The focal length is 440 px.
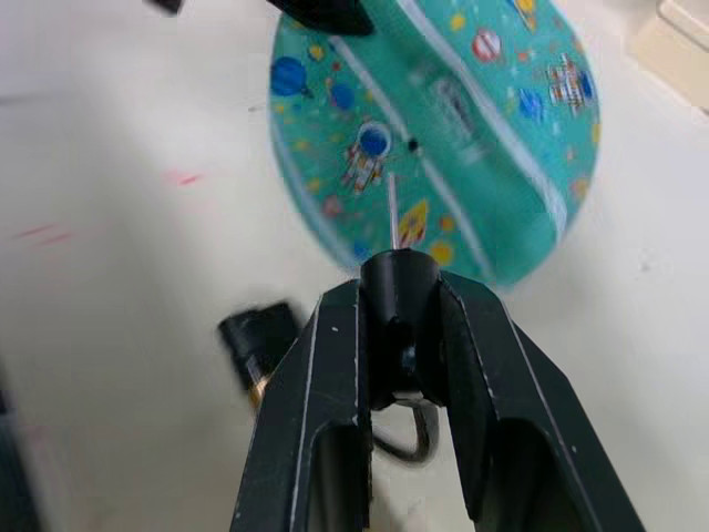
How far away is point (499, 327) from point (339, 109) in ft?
0.53

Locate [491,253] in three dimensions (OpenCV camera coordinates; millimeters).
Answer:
(64, -3, 202)

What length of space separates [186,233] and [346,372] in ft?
0.75

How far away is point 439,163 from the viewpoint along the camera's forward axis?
0.20 meters

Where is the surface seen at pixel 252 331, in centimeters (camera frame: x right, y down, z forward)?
(-5.7, 4.0, 24.3)

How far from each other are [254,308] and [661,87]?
427 millimetres

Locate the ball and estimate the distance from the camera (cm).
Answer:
(443, 133), 20.1 cm

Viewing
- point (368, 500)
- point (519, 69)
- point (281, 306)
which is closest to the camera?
point (368, 500)

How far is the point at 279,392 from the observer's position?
6.5 cm

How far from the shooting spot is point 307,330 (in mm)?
75

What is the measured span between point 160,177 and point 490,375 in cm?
26.9

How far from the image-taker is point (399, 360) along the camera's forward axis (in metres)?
0.08

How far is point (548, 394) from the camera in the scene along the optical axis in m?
0.06

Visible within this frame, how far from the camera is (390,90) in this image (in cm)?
20.4

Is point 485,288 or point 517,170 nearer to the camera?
point 485,288

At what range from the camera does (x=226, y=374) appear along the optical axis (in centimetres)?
24.1

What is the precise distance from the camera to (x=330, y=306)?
0.08 m

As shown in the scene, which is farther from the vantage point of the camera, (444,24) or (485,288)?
(444,24)
